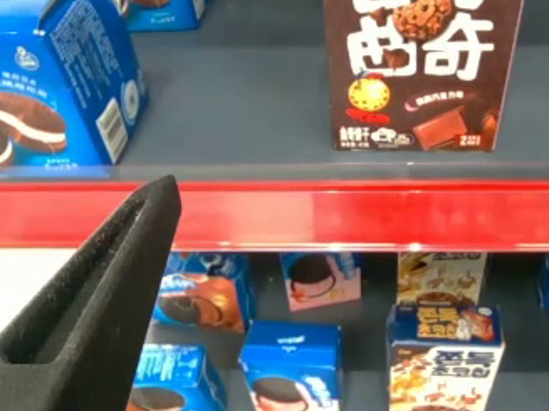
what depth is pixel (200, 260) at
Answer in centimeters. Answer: Depth: 61.5cm.
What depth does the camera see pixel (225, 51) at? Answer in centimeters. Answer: Maybe 39.4cm.
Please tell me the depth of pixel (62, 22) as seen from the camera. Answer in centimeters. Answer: Roughly 27.0cm.
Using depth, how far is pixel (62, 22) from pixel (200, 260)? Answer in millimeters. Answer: roughly 375mm
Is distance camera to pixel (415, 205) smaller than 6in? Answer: no
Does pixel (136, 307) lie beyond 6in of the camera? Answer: no
